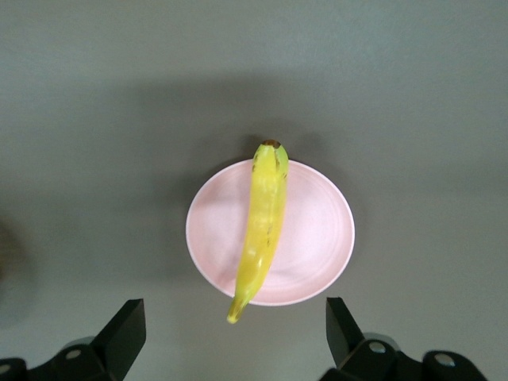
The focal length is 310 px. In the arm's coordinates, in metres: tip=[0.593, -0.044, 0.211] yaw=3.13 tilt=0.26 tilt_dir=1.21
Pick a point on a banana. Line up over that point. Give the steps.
Banana: pixel (264, 223)
Going straight down, the gripper lands at: (257, 198)
Error right in the image: about 0.007 m
Error up in the image: about -0.028 m
Image right, in the arm's axes = (cos(yaw), sin(yaw)) = (cos(3.13), sin(3.13)) = (-1.000, 0.012)
Image up, in the arm's axes = (-sin(yaw), cos(yaw)) = (-0.012, -1.000)
Move = error right * image right + error up * image up = 0.007 * (-1.000, 0.012) + (-0.028) * (-0.012, -1.000) = (-0.007, 0.028) m
Target = tip + move = (0.593, -0.044) + (-0.007, 0.028) = (0.586, -0.016) m
Length of the move = sqrt((-0.007)^2 + 0.028^2) = 0.029 m
Lined up before the move (within 0.02 m)? 0.029 >= 0.02, so no
